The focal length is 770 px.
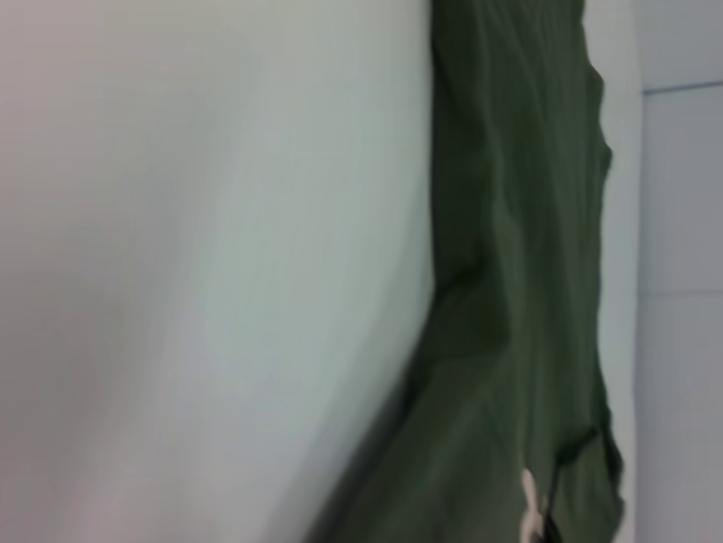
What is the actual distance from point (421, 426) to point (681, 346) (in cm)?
95.1

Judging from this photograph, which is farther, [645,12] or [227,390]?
[645,12]

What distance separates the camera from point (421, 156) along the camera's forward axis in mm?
307

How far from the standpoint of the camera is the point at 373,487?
0.719 feet

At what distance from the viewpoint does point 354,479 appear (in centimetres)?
23.2

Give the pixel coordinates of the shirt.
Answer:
[514,291]

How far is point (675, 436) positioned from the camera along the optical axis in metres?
1.03

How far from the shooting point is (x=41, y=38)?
127 millimetres

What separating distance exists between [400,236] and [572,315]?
0.26m

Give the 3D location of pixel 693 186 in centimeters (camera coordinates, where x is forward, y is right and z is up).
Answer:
(121.5, 50.7, 12.9)

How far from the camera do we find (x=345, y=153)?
0.783 feet

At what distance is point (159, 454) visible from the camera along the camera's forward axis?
150 millimetres

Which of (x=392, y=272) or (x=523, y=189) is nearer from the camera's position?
(x=392, y=272)

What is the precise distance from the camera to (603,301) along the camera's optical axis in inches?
31.46

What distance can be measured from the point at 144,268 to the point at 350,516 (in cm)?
10.0

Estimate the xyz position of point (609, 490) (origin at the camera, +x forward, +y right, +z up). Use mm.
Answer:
(550, 173, -153)

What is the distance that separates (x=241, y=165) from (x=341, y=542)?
101mm

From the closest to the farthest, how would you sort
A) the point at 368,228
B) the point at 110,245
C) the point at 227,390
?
the point at 110,245
the point at 227,390
the point at 368,228
